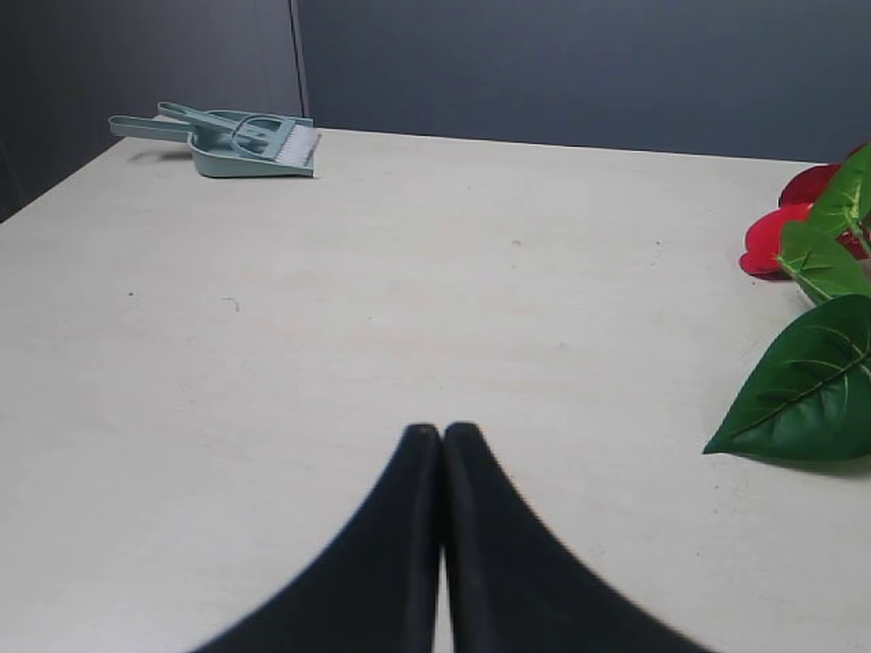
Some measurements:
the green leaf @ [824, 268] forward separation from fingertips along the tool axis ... 28.1 centimetres
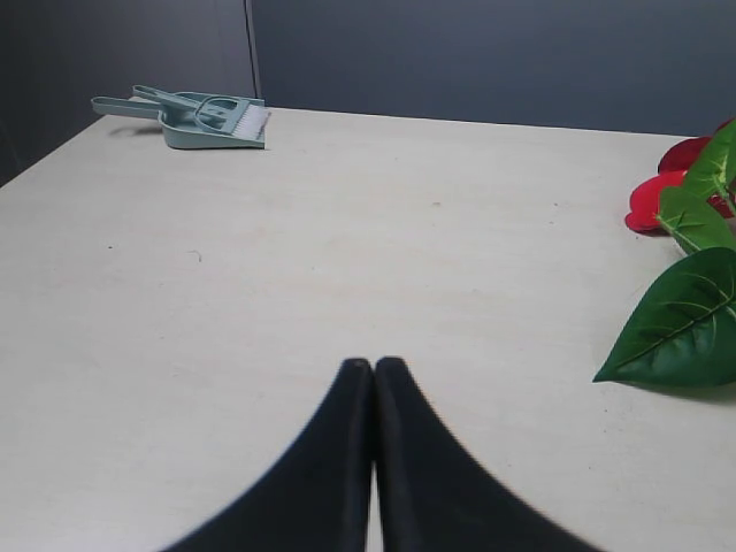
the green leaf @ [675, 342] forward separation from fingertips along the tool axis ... 19.0 centimetres
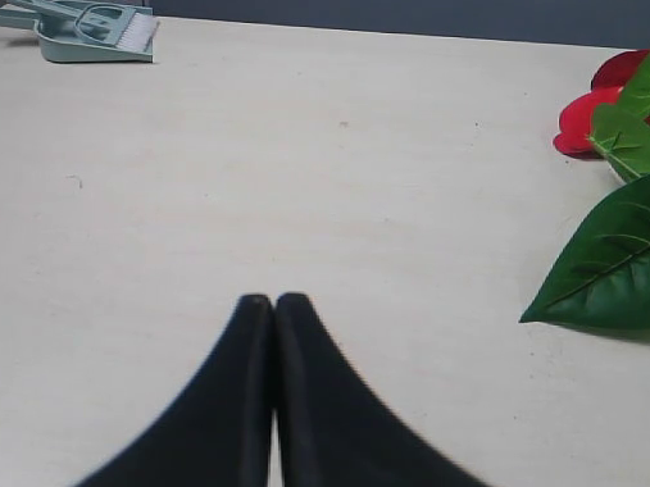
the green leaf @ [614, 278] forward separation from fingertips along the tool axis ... 18.9 centimetres
